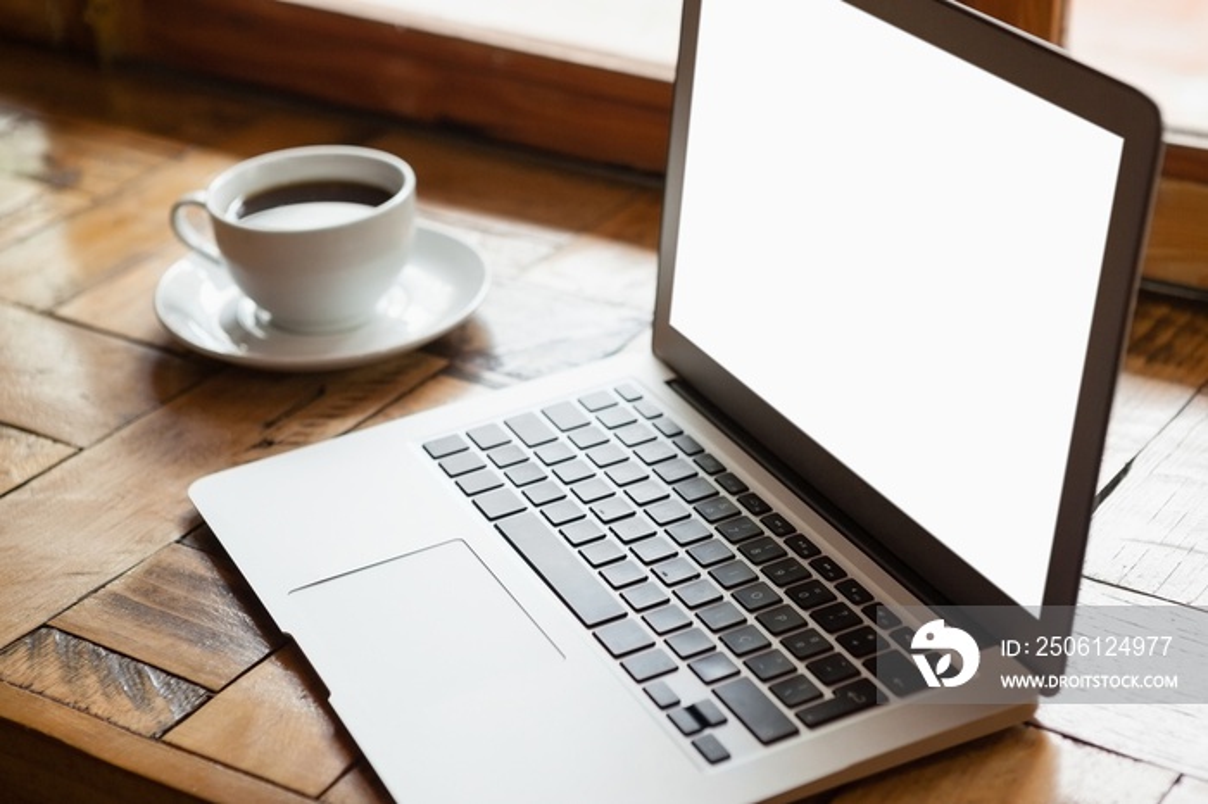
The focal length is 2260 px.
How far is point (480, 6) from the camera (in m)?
1.34
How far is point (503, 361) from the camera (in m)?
1.07
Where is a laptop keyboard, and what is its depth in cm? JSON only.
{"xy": [680, 566], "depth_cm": 87.4}
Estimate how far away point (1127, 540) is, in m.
0.92
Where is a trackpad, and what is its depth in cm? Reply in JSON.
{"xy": [418, 620], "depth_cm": 85.4}
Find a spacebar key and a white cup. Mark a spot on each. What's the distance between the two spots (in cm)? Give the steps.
Spacebar key: at (561, 570), depth ~ 87.6 cm
White cup: at (308, 232), depth ~ 101.8 cm
Gap in the image plane ~ 18.4 cm
Depth gap = 101.8 - 87.6 = 14.2 cm
Straight-line distance = sqrt(gap in the image plane**2 + depth gap**2) = sqrt(18.4**2 + 14.2**2) = 23.2 cm
